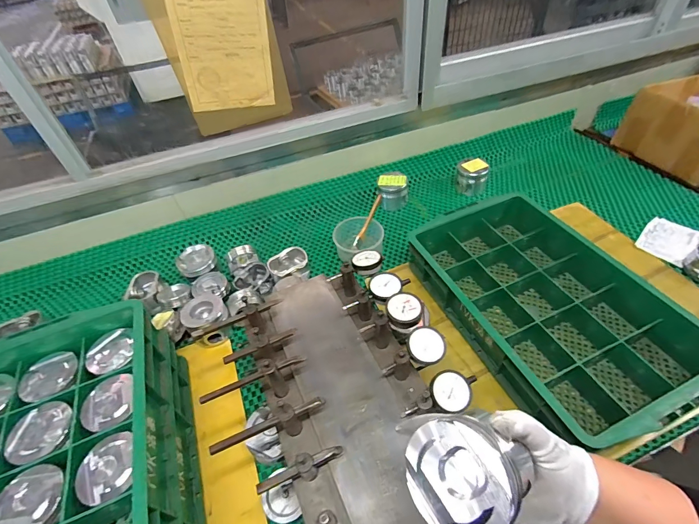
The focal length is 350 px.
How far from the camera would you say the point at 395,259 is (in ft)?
2.92

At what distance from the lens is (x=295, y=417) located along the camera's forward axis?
18.34 inches

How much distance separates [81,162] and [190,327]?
434 millimetres

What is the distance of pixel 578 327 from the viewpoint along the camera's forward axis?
0.67 m

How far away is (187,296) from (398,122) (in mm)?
721

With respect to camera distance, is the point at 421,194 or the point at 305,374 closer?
the point at 305,374

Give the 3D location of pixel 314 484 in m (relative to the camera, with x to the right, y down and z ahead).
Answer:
(-0.044, 0.280, 0.439)

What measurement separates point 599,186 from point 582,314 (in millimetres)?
665

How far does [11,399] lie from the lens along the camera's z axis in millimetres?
529

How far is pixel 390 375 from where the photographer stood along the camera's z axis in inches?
20.35

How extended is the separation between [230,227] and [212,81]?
14.52 inches

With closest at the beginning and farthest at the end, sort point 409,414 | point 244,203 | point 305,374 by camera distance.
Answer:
point 409,414 < point 305,374 < point 244,203

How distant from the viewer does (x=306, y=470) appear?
1.373 feet

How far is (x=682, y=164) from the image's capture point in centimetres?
99.5

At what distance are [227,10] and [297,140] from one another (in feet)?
1.13

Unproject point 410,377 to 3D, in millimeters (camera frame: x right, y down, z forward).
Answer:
(92, 173, 524)

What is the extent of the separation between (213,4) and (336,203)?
0.54m

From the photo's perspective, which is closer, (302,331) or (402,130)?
(302,331)

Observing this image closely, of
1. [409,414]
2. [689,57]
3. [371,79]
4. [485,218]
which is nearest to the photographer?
[409,414]

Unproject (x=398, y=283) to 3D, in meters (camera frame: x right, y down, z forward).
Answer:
(0.080, 0.035, 0.572)

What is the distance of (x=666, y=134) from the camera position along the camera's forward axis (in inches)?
39.70

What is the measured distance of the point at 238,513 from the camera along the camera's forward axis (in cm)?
54.0

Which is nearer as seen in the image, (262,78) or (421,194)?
(262,78)
